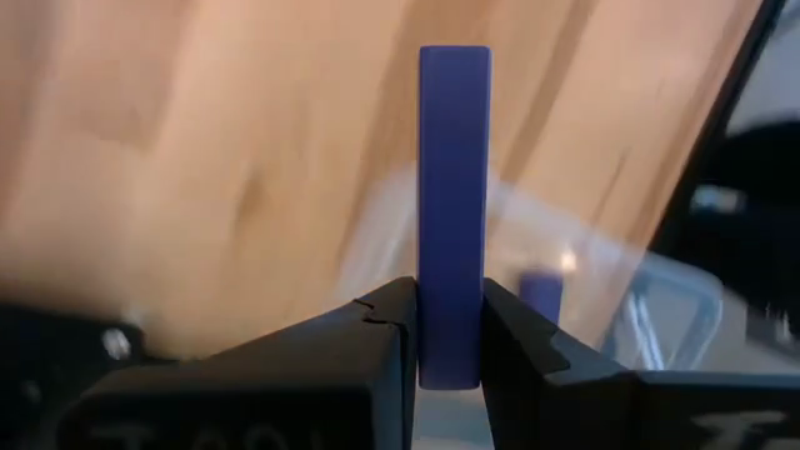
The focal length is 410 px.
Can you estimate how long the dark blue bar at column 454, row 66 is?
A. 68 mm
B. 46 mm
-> A. 68 mm
